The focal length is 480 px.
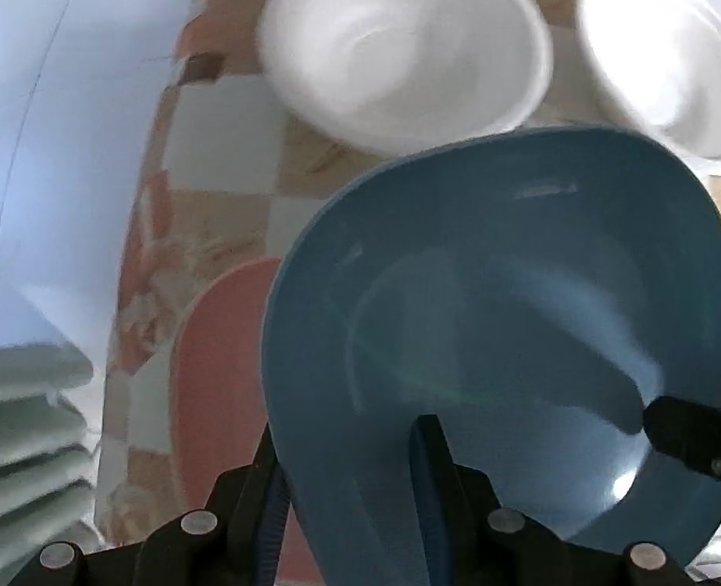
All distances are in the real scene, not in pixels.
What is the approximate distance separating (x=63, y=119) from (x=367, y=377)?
108.2 centimetres

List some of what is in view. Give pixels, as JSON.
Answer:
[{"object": "pink plate", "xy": [217, 395]}]

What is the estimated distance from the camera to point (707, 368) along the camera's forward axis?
0.127 m

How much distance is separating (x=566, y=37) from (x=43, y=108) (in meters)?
1.100

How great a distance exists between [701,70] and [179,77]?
32.3 centimetres

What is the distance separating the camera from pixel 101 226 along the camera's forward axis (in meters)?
0.856

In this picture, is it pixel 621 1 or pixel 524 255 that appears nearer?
pixel 524 255

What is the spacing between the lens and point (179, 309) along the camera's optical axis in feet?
0.729

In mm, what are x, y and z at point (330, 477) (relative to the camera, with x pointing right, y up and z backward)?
(-7, -45, -113)

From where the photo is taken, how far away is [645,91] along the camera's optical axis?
236 millimetres

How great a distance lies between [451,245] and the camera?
120 mm

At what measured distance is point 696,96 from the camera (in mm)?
236

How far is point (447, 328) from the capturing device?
126 millimetres

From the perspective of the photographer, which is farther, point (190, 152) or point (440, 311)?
point (190, 152)

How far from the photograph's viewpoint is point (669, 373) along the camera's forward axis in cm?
13.4

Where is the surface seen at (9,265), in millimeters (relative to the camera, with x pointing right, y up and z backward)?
(-768, 66, -852)
